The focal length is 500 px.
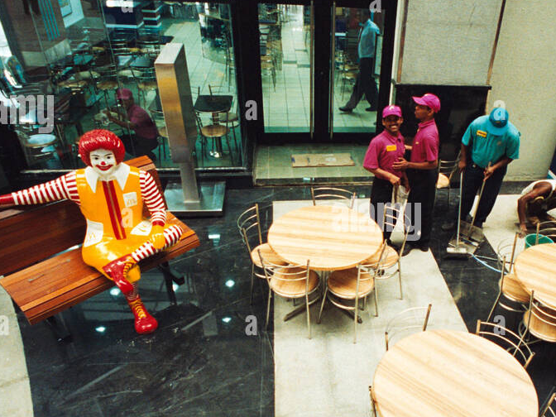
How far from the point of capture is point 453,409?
3212 millimetres

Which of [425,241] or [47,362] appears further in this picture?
[425,241]

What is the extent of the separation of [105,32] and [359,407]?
19.8 feet

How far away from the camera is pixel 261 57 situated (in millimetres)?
8495

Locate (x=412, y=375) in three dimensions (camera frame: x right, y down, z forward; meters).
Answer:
(1.01, 1.26, 3.52)

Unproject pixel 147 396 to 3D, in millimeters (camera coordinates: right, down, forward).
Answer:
(-1130, 1701, 4611)

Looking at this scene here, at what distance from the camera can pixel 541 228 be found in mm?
6248

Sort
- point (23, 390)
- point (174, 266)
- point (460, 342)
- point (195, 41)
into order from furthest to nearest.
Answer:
point (195, 41)
point (174, 266)
point (23, 390)
point (460, 342)

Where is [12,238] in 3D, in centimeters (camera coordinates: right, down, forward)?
(-249, 33, 541)

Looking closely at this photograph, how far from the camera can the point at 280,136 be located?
9.34 meters

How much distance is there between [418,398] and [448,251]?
11.0ft

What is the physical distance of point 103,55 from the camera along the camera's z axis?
780cm

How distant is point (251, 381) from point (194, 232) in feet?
7.46

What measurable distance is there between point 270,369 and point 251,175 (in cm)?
392

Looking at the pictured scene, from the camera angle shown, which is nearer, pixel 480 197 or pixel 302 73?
pixel 480 197

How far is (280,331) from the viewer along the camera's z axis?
5265 mm

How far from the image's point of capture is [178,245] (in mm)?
5640

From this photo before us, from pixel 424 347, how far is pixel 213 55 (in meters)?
5.78

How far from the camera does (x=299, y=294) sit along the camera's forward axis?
4.91 metres

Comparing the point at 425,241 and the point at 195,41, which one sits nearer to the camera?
the point at 425,241

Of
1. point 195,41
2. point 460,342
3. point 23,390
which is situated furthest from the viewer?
point 195,41

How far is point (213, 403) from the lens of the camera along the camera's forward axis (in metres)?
4.48

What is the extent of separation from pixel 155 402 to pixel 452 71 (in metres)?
5.94
